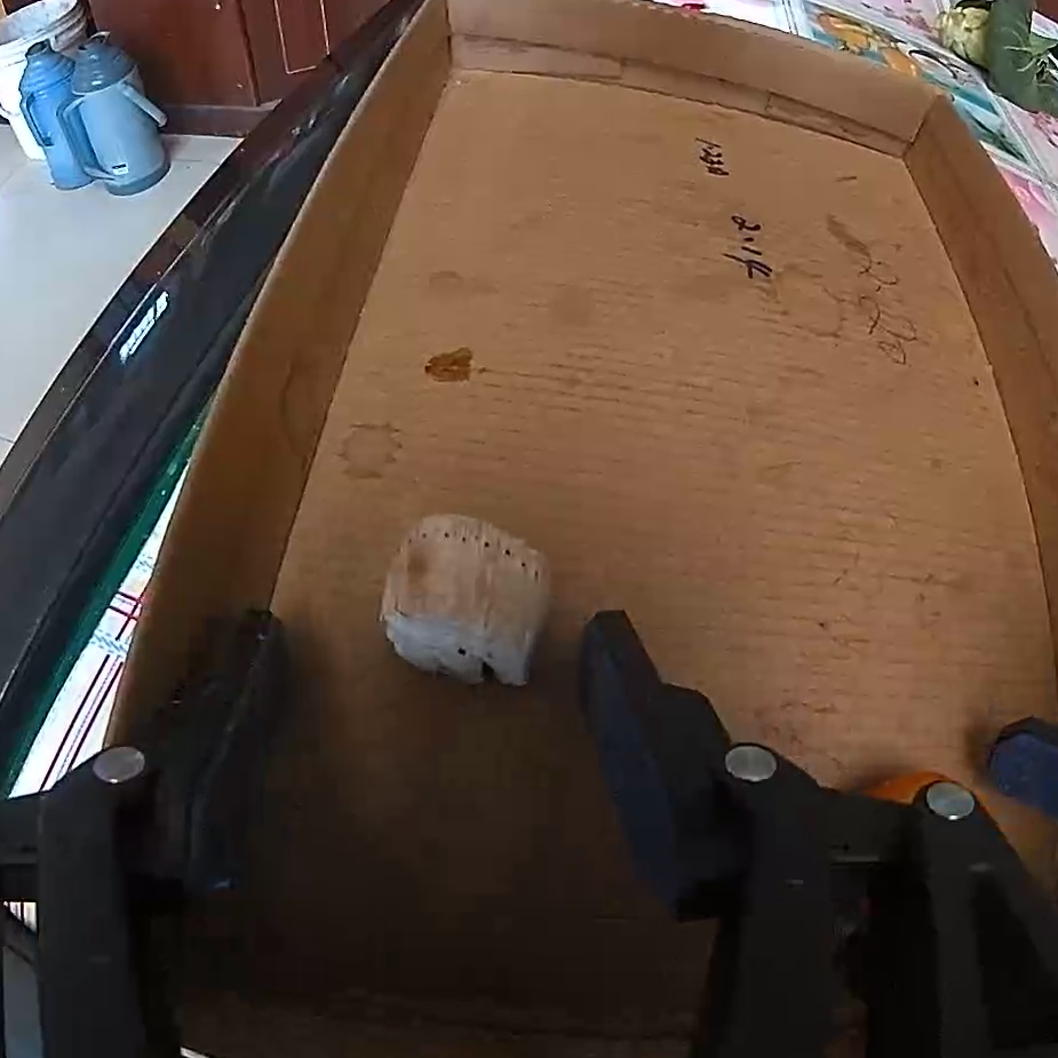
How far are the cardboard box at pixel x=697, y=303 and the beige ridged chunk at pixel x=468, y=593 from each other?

They're about 112 mm apart.

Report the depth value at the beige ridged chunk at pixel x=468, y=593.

About 111 mm.

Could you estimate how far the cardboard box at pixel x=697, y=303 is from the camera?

Estimated at 178 mm.

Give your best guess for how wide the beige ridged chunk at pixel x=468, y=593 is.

roughly 27 mm

